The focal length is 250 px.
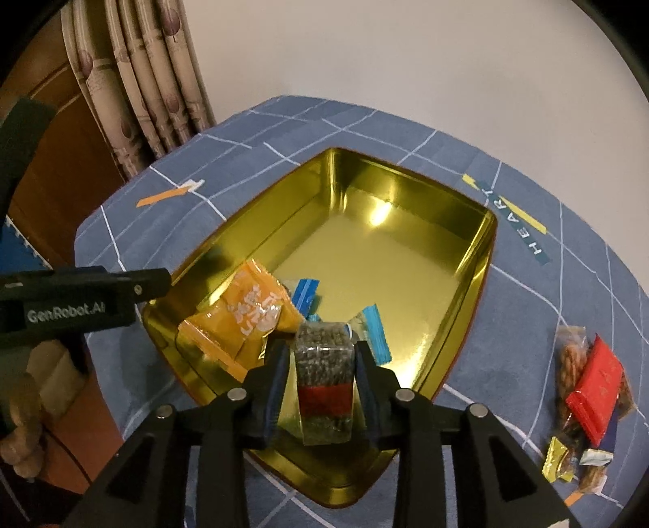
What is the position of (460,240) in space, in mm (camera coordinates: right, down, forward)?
(133, -38, 208)

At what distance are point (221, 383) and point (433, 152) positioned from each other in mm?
381

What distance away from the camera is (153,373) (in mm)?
160

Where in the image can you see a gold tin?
(479, 260)

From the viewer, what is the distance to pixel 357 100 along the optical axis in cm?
41.0

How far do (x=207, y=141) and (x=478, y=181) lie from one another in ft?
1.50

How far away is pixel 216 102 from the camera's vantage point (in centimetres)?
71.1

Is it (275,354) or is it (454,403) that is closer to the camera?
(275,354)

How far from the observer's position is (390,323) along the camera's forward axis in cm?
17.6

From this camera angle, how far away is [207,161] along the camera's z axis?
1.101 ft

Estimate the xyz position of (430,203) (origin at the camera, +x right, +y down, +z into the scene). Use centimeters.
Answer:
(10.1, -7.0, 20.7)

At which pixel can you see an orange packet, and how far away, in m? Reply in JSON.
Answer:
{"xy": [243, 320], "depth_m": 0.146}

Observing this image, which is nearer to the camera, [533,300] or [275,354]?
[275,354]

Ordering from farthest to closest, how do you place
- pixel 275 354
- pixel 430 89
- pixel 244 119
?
pixel 244 119 → pixel 430 89 → pixel 275 354

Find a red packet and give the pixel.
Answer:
[594, 387]

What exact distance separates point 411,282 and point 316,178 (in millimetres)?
136

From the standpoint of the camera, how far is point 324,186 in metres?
0.25

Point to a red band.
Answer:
[324, 385]

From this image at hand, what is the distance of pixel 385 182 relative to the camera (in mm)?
223

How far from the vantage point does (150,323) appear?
141 millimetres

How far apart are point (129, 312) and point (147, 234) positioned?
0.22 metres
